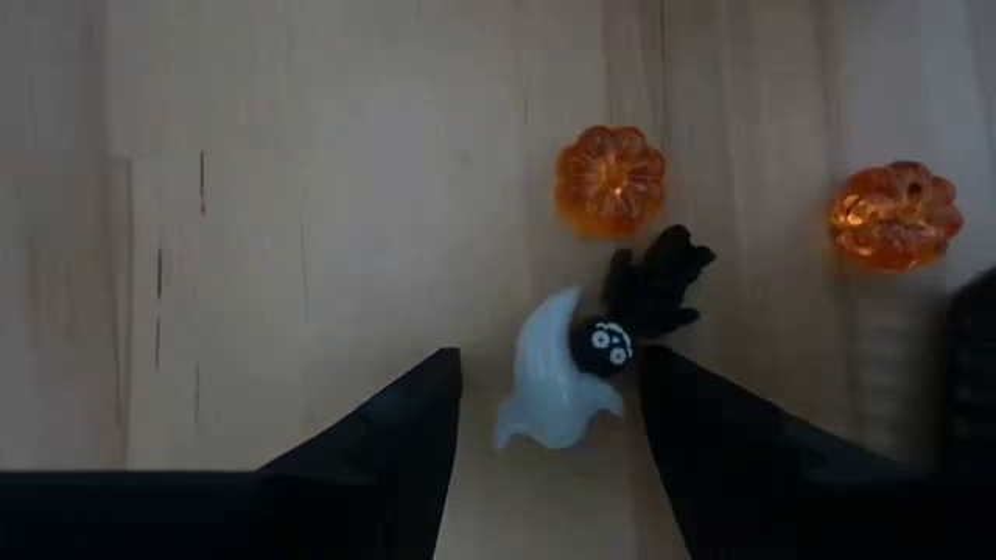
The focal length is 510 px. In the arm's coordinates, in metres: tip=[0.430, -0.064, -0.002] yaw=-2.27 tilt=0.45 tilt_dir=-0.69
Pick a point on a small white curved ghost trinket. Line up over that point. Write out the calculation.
Small white curved ghost trinket: pixel (562, 395)
Going straight down, the gripper lands at: (548, 367)
Offset right in the image ≈ 0.002 m
Offset up in the image ≈ -0.005 m
Image right, in the arm's axes = (cos(yaw), sin(yaw)) = (cos(-2.27), sin(-2.27)) = (-0.644, -0.765)
Image up, in the arm's axes = (-sin(yaw), cos(yaw)) = (0.765, -0.644)
Move = offset right × image right + offset up × image up = 0.002 × (-0.644, -0.765) + (-0.005) × (0.765, -0.644) = (-0.005, 0.002) m
New position = tip + move = (0.430, -0.064) + (-0.005, 0.002) = (0.425, -0.062) m
Length of the move = √((-0.005)² + 0.002²) = 0.005 m
Lined up before moving (within 0.02 m)? 0.005 < 0.02, so yes
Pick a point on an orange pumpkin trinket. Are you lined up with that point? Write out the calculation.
Orange pumpkin trinket: pixel (897, 220)
Going straight down, the gripper lands at: (548, 367)
Offset right in the image ≈ 0.070 m
Offset up in the image ≈ 0.030 m
Image right, in the arm's axes = (cos(yaw), sin(yaw)) = (cos(-2.27), sin(-2.27)) = (-0.644, -0.765)
Image up, in the arm's axes = (-sin(yaw), cos(yaw)) = (0.765, -0.644)
Move = offset right × image right + offset up × image up = 0.070 × (-0.644, -0.765) + 0.030 × (0.765, -0.644) = (-0.022, -0.073) m
New position = tip + move = (0.430, -0.064) + (-0.022, -0.073) = (0.408, -0.137) m
Length of the move = √((-0.022)² + (-0.073)²) = 0.076 m
Lined up (within 0.02 m)? 0.076 ≥ 0.02, so no
